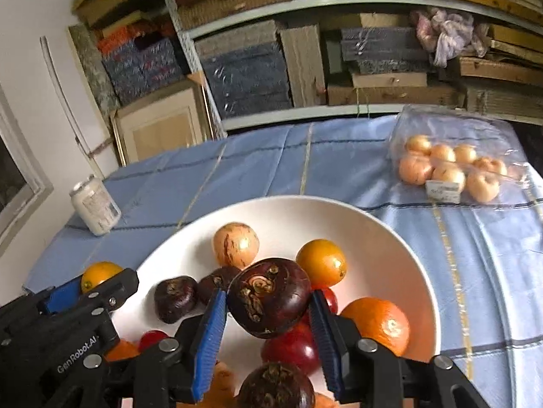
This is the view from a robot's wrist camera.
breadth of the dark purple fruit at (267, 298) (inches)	1.6
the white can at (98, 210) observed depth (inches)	13.8
